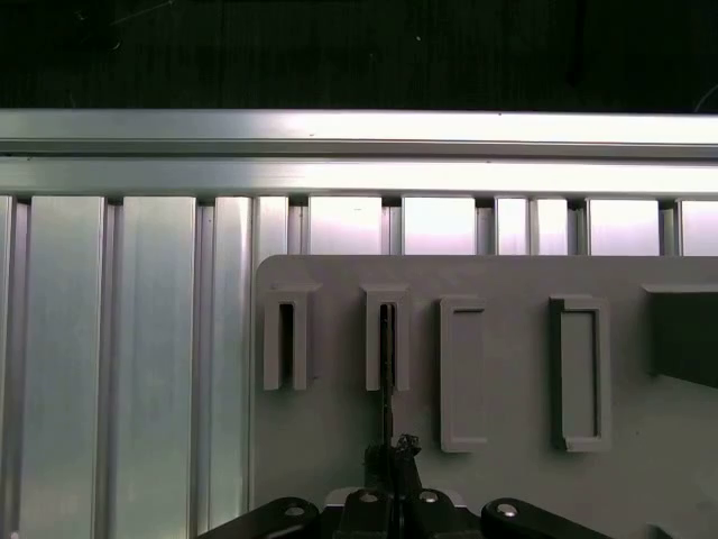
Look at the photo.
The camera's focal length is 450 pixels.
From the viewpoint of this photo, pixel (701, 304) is 15 cm away.
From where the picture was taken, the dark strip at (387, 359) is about 16 cm away.
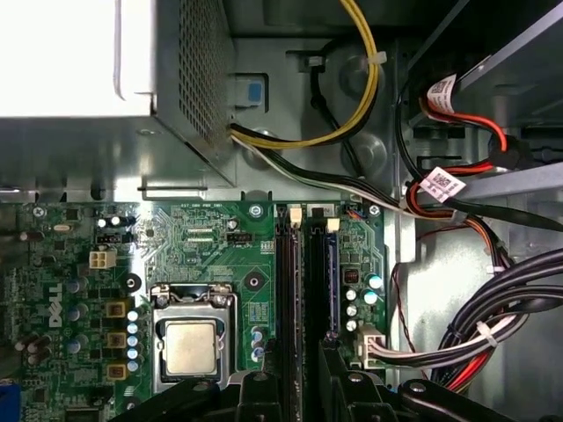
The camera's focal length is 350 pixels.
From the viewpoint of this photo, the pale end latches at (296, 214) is 20 cm away.
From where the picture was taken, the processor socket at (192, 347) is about 21 cm away.
